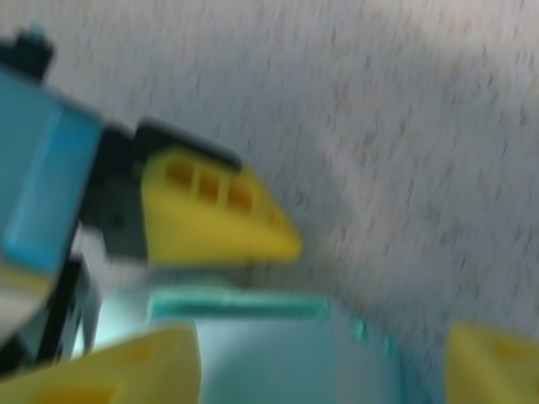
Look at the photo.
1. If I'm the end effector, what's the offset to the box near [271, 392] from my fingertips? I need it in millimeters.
10 to the left, then 18 down, then 6 forward
